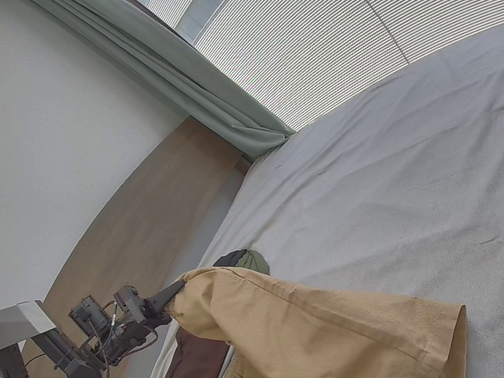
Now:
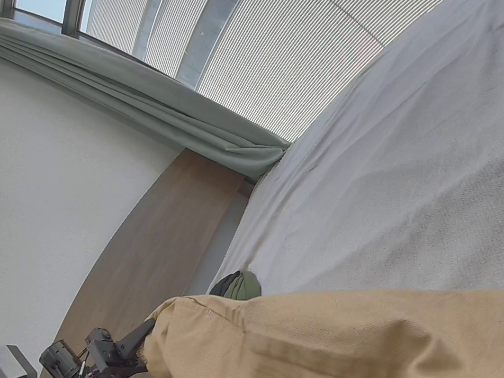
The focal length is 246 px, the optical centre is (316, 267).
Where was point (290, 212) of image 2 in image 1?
[297, 208]
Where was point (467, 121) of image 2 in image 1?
[447, 190]
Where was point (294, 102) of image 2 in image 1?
[304, 94]
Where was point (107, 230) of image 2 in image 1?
[107, 188]
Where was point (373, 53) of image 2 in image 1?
[393, 66]
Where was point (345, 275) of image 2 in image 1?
[349, 274]
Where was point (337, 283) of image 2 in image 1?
[343, 278]
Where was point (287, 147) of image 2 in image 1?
[289, 134]
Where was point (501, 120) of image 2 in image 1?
[468, 199]
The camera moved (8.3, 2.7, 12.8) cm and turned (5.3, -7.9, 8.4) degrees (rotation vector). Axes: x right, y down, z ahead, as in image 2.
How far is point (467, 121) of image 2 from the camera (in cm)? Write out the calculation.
Match in image 1: (447, 190)
Lens distortion: too large to triangulate
Depth by eye ≈ 20.9 cm
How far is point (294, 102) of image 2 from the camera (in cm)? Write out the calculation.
Match in image 1: (304, 94)
Lens distortion: too large to triangulate
Depth by eye ≈ 106.4 cm
